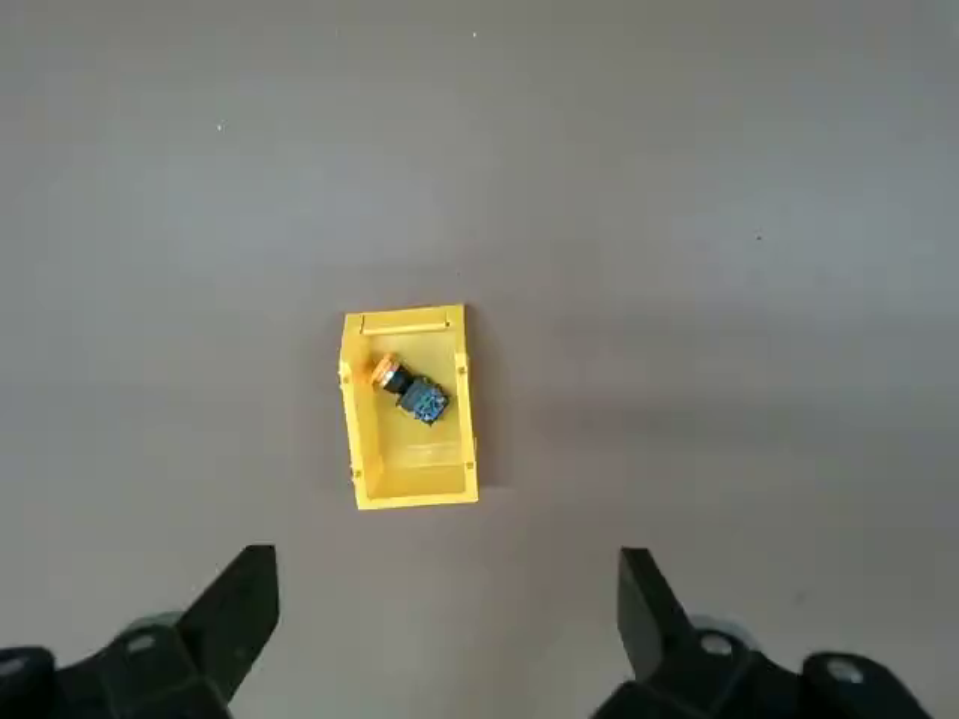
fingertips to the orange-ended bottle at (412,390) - 423 mm
